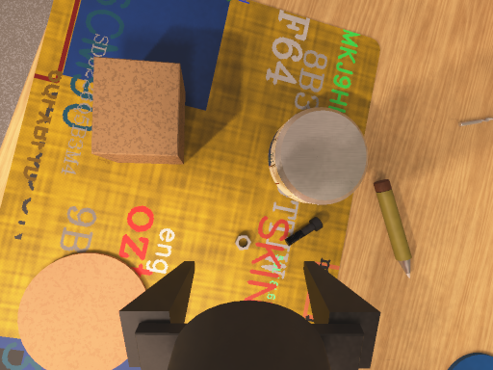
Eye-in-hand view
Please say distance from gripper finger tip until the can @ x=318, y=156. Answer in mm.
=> ~120 mm
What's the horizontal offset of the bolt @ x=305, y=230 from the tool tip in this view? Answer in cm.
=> Right: 5.3 cm
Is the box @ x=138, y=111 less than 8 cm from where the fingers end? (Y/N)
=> N
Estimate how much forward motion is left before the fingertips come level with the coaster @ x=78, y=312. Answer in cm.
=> ~4.8 cm
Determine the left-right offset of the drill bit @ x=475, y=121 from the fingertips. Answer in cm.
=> Right: 24.0 cm
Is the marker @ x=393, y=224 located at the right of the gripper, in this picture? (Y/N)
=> Y
